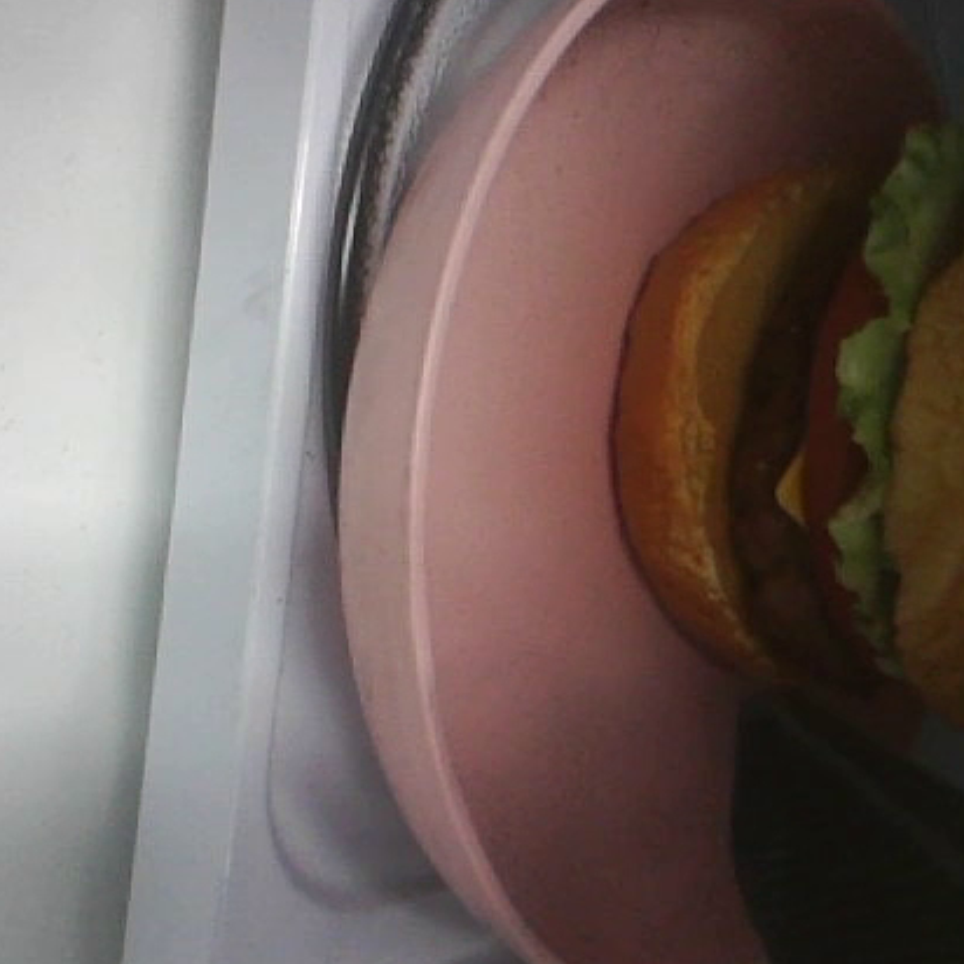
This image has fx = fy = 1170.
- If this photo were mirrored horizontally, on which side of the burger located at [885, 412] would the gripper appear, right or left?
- Right.
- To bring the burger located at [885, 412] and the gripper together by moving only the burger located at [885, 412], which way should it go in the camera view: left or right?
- Left.
